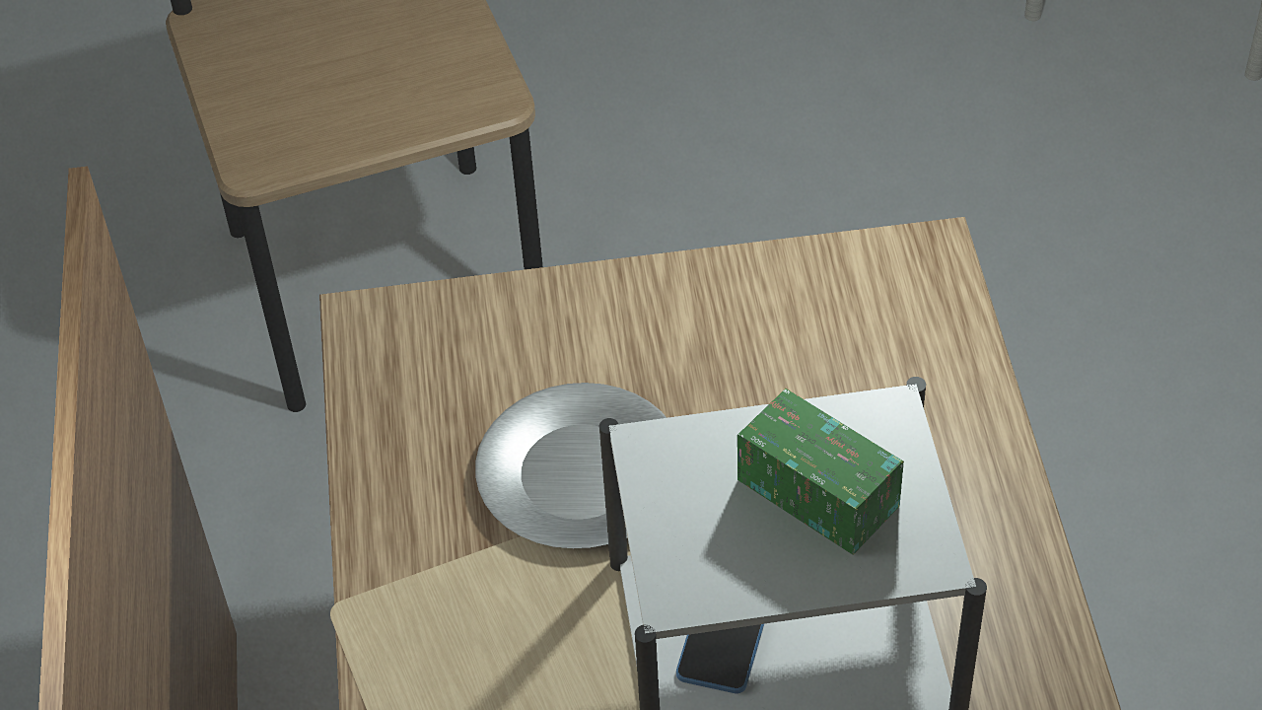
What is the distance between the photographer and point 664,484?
2.01 m

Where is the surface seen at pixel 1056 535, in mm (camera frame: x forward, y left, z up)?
(2229, -432, -184)

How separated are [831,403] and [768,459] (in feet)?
0.47

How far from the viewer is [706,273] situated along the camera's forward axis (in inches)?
97.68

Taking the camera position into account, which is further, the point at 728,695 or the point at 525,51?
the point at 525,51

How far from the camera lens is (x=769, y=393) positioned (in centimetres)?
236.4

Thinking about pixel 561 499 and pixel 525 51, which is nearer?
pixel 561 499

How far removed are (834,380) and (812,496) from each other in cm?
45.5

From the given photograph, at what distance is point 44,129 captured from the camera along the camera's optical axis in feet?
11.97

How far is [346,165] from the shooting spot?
2910 mm

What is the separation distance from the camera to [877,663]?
2.12 m

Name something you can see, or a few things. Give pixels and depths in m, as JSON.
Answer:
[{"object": "box", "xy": [819, 470], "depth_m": 1.926}]

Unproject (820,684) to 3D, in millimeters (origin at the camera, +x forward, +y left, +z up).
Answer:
(2111, -183, -317)

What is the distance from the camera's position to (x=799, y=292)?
8.062ft

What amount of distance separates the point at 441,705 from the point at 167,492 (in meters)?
0.59

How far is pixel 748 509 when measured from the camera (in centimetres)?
198.6

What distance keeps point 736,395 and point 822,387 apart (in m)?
0.09

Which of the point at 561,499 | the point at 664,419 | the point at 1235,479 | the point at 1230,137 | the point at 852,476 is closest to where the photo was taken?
the point at 852,476
